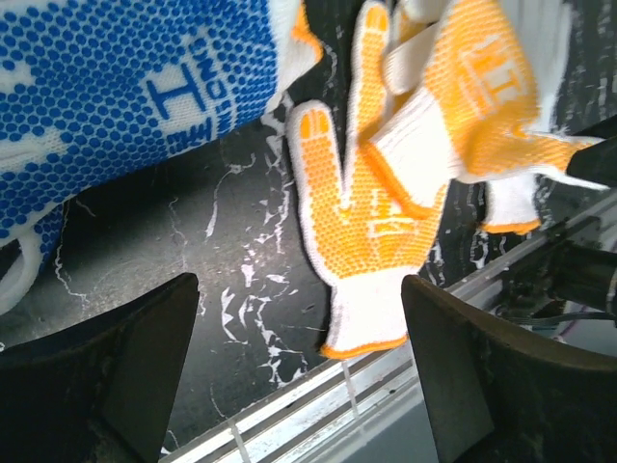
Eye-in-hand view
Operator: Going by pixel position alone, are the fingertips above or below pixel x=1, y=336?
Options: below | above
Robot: above
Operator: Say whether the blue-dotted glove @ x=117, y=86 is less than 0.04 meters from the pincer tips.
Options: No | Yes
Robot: No
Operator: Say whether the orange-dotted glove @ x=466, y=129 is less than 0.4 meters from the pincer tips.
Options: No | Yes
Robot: Yes
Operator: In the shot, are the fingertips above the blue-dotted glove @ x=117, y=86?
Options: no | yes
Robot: no
